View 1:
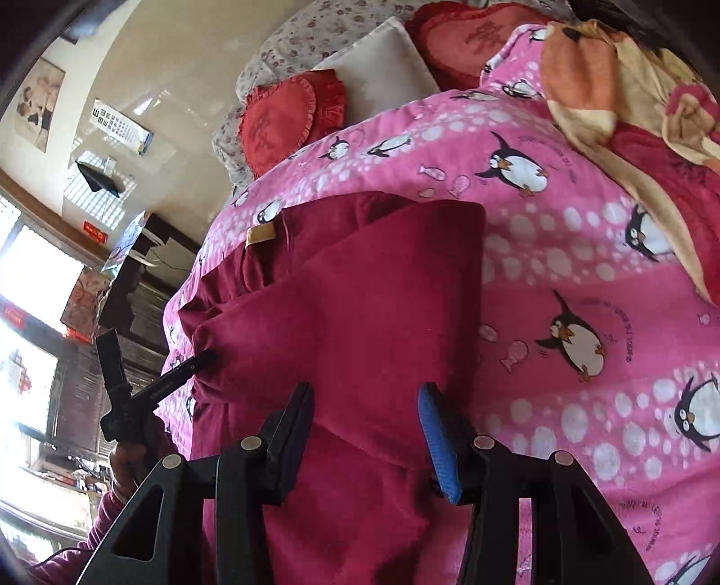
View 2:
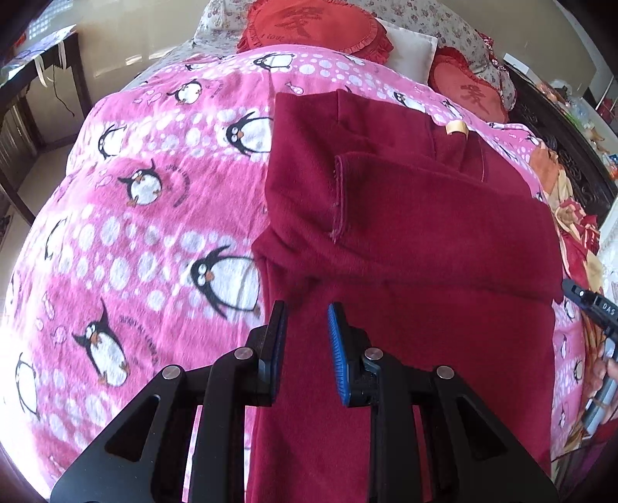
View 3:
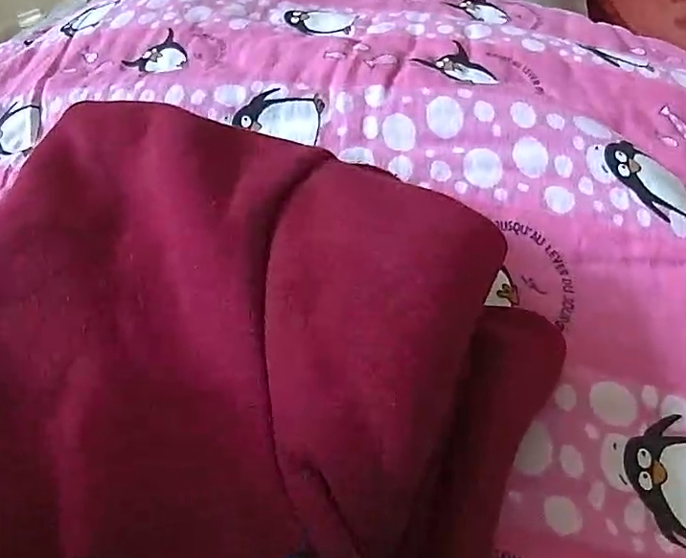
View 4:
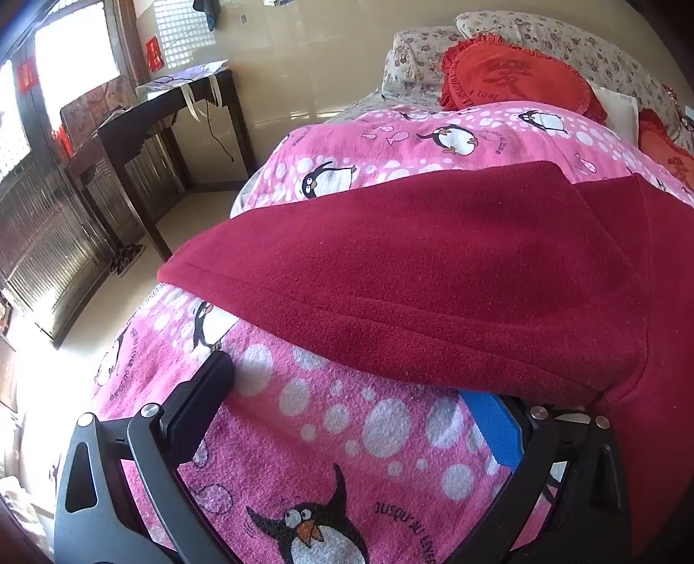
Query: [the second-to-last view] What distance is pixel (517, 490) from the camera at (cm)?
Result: ~17.7 cm
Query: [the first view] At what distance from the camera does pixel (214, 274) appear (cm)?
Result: ~35.0 cm
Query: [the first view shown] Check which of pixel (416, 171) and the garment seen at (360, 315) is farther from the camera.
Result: Pixel (416, 171)
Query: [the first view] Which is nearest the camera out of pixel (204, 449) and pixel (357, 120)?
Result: Pixel (204, 449)
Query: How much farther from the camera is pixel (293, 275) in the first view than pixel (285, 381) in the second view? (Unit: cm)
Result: 10.8 cm
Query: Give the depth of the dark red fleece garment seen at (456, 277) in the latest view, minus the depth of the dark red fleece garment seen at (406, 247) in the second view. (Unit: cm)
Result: -6.7 cm
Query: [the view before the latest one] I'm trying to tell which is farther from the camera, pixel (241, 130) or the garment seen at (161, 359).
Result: Pixel (241, 130)
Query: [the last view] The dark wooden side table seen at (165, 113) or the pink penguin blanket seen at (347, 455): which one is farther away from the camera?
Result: The dark wooden side table
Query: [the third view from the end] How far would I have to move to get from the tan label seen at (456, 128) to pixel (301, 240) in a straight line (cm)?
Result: ~22.1 cm
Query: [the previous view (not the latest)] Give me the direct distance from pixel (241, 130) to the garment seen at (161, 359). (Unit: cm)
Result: ~11.5 cm
